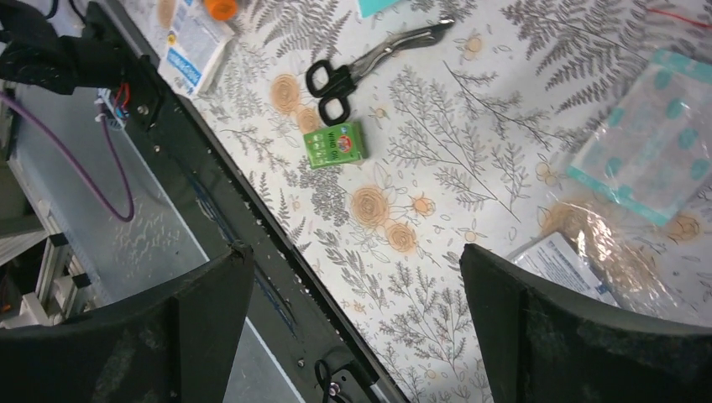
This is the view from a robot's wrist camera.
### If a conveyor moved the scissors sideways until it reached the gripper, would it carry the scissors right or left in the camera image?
left

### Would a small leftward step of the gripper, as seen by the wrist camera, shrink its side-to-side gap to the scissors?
no

